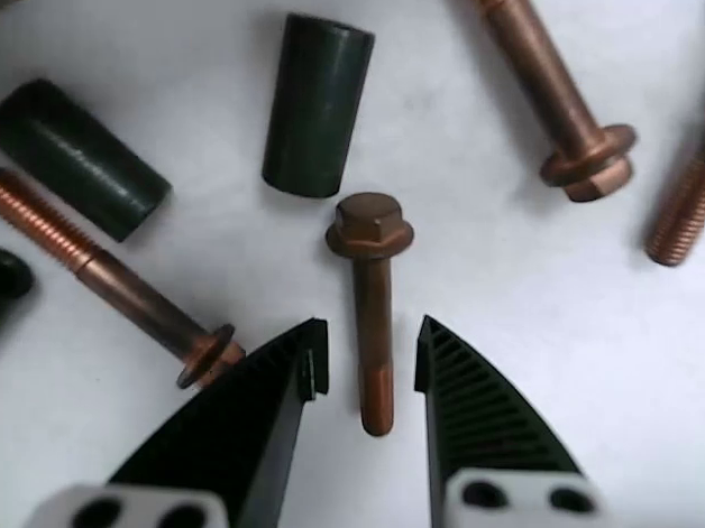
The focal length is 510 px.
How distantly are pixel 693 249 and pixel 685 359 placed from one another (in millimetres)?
34

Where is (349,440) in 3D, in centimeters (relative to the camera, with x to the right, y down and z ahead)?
(-0.1, 5.5, 15.7)

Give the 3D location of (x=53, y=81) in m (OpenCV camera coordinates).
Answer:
(-0.068, -0.041, 0.115)

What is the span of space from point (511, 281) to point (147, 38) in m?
0.105

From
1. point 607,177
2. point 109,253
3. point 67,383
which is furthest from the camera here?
point 67,383

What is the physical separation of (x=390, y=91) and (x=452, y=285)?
5.2 centimetres

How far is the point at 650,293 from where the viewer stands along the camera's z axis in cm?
13.4

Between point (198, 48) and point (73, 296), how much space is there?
75 millimetres

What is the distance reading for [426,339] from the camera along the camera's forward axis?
0.125m

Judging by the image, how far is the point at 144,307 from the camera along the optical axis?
0.419ft

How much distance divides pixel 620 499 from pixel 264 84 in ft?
0.548

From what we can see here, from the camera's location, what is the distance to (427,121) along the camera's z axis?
0.117 metres

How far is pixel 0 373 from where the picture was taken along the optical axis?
149 mm

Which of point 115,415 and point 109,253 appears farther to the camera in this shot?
point 115,415

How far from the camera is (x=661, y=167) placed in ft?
0.395

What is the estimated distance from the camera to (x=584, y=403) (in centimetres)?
15.0

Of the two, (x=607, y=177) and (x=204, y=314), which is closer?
(x=607, y=177)

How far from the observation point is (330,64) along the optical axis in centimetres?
10.1

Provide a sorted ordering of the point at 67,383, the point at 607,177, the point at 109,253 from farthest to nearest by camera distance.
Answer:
the point at 67,383
the point at 109,253
the point at 607,177

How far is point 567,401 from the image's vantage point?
0.149 m

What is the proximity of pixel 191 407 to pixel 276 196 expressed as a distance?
2.10 inches

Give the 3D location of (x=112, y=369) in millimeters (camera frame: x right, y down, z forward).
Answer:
(-70, 31, 148)

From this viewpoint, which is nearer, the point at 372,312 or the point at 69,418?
the point at 372,312
